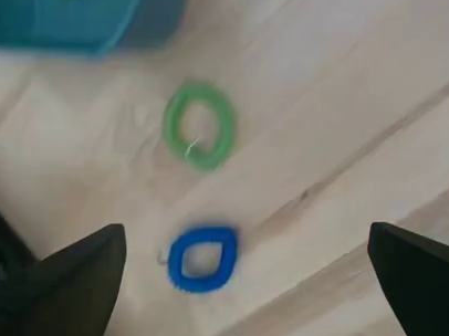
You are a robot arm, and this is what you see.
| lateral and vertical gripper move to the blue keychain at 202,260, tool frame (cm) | left 1.7 and down 9.9 |
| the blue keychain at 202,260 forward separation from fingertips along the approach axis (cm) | 13.4 |
